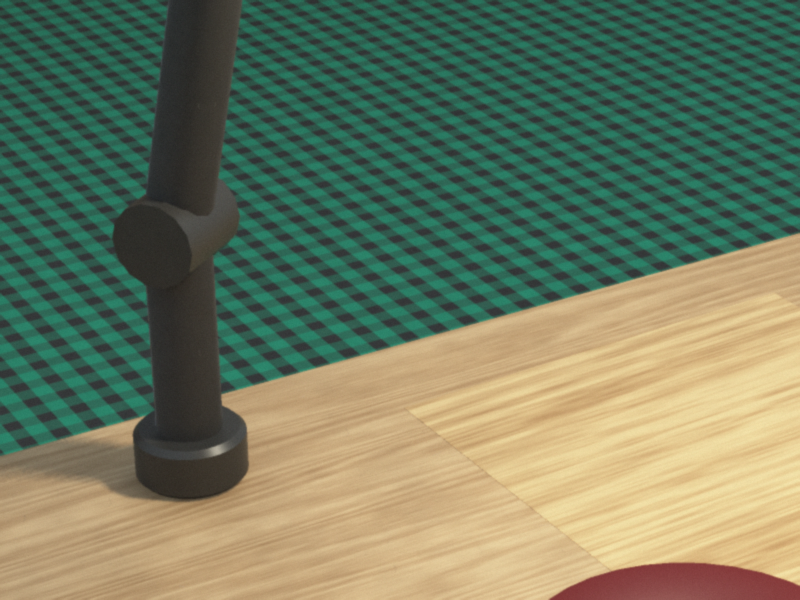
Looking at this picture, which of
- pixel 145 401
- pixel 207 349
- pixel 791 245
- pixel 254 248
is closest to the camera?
pixel 207 349

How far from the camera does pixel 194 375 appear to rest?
1.57m

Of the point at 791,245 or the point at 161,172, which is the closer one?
the point at 161,172

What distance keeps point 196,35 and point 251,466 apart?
31.5cm

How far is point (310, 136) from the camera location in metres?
3.73

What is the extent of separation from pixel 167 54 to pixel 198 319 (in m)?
0.18

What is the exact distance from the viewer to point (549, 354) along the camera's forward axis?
1762 mm

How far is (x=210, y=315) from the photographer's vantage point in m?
1.56

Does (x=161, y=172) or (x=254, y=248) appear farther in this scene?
(x=254, y=248)

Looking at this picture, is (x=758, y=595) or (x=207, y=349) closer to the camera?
(x=758, y=595)

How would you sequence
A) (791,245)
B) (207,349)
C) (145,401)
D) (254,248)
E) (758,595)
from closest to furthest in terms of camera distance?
(758,595) < (207,349) < (791,245) < (145,401) < (254,248)

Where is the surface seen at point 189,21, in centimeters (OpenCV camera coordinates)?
(-12.2, -16.1, 145.2)

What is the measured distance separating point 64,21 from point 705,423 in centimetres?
268.7

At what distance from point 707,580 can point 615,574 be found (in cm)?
5.4

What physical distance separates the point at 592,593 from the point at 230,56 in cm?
37.9

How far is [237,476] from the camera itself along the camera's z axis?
1603mm

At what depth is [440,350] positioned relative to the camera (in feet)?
5.81

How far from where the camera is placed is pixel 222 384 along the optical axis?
9.987ft

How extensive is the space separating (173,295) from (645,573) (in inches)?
13.12

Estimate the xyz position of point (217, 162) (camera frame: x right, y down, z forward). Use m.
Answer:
(-0.110, -0.083, 1.514)

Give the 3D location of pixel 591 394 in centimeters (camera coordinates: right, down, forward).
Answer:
(13.0, 6.4, 170.8)

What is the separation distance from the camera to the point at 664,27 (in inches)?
161.76

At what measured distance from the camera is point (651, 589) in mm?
1472
